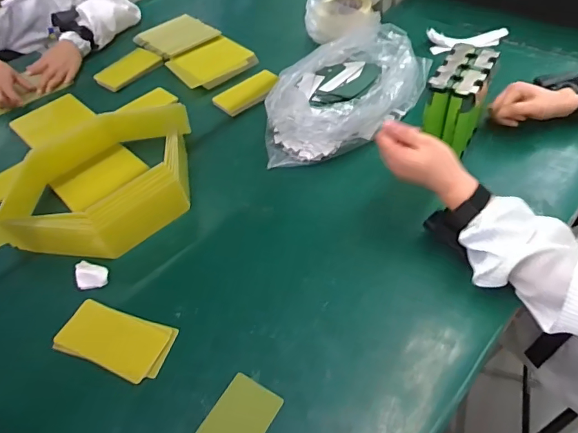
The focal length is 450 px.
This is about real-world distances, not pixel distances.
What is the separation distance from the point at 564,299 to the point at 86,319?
0.58 meters

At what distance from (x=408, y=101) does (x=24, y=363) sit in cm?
72.7

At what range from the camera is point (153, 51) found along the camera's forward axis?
0.99m

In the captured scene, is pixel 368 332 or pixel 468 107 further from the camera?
pixel 468 107

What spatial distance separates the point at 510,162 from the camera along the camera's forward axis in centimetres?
71.1

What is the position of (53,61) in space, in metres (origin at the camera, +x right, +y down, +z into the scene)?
(-0.515, -0.339, 0.973)

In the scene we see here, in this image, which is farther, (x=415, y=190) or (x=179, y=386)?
(x=415, y=190)

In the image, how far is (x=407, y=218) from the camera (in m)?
0.70

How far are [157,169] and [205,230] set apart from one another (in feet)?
0.38

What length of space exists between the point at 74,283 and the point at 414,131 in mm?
499

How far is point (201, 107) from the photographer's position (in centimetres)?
88.3

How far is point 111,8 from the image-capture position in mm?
1051

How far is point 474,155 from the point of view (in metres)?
0.75

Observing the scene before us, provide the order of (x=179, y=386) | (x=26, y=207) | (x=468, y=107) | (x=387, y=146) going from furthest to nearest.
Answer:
(x=26, y=207), (x=468, y=107), (x=387, y=146), (x=179, y=386)

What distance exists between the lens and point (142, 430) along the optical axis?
486 millimetres

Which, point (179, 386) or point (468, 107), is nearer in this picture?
point (179, 386)

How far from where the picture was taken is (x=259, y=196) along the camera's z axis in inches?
28.62

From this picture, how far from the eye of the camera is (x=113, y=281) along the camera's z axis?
2.040 ft

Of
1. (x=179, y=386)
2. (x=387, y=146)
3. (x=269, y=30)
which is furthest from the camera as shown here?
(x=269, y=30)

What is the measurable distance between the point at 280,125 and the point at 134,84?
0.42m

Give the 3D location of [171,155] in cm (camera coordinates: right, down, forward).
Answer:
(-18.4, -9.5, 69.7)

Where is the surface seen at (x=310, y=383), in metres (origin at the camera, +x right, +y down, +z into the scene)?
(0.025, 0.193, 0.515)

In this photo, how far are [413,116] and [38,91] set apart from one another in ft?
2.52
